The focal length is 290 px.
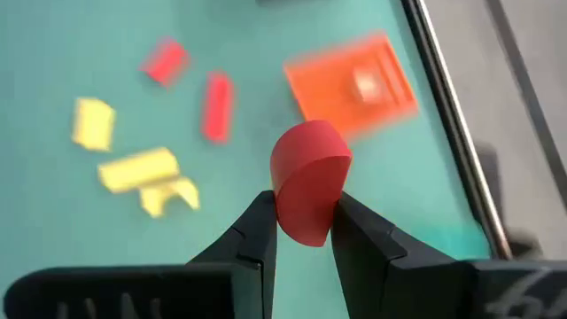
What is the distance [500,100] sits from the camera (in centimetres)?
139.2

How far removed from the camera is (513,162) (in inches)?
53.40

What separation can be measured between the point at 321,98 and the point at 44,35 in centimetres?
40.1

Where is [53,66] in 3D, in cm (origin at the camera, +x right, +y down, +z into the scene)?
(-31.7, -12.8, 39.7)

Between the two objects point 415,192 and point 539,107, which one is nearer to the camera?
point 415,192

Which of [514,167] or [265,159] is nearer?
[265,159]

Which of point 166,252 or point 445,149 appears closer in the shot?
point 166,252

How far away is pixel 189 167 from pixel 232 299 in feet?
1.257

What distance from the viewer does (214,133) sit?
0.400 metres

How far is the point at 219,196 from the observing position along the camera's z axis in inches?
15.81

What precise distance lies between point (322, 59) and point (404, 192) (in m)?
0.230

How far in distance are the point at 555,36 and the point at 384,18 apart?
5.401 feet

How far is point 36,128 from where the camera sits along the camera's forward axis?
385mm

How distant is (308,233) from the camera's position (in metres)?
0.099

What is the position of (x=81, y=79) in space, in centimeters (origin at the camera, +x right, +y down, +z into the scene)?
(-27.9, -11.0, 39.9)

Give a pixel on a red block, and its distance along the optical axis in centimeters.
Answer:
(307, 194), 9.0 centimeters

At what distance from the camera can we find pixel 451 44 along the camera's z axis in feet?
4.611

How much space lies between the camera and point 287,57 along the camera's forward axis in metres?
0.437
